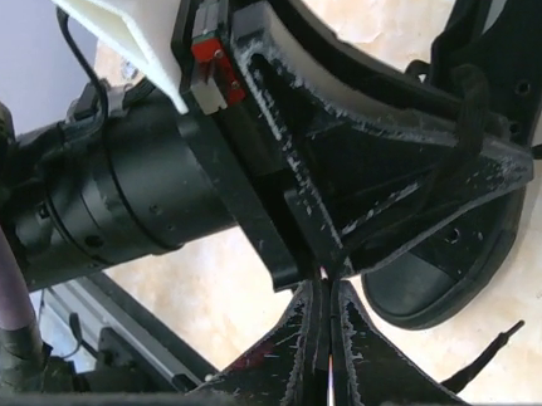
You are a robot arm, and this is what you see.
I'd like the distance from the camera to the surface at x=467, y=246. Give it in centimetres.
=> 27.8 cm
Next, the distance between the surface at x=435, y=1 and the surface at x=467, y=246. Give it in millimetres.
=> 167 mm
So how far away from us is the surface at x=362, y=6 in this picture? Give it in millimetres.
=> 391 mm
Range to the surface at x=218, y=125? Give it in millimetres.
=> 154 mm
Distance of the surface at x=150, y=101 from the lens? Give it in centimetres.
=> 18.5 cm
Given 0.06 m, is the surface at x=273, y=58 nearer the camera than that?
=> no
